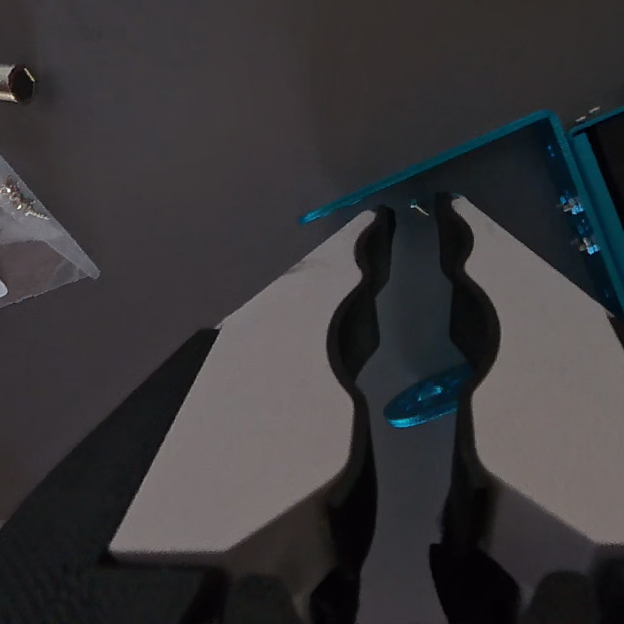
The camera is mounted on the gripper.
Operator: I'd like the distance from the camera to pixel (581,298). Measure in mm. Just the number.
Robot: 94
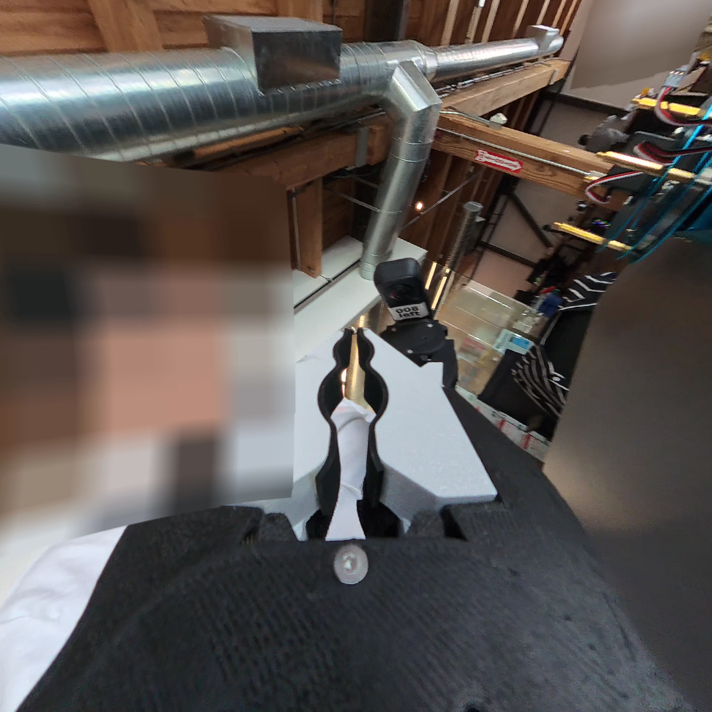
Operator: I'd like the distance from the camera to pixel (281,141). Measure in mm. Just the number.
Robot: 2159
